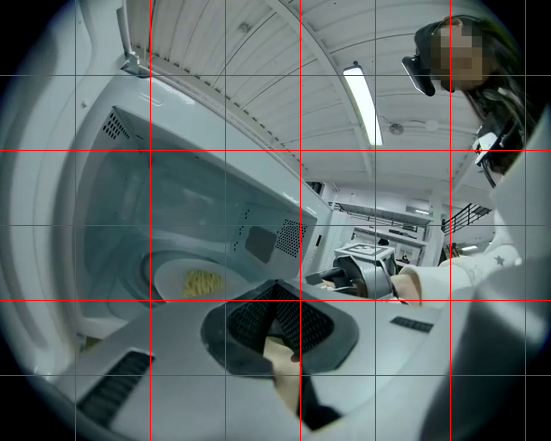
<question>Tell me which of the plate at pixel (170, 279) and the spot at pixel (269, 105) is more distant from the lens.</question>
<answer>The spot at pixel (269, 105).</answer>
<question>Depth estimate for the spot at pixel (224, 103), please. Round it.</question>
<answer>185 centimetres.</answer>
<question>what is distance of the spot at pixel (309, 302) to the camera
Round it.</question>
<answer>7 centimetres.</answer>
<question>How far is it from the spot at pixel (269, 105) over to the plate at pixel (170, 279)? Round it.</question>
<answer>272 centimetres.</answer>
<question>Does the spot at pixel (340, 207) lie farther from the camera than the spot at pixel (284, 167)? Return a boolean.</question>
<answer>True</answer>
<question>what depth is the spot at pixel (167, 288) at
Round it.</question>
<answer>13 centimetres.</answer>
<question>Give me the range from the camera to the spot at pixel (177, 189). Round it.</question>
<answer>28 centimetres.</answer>
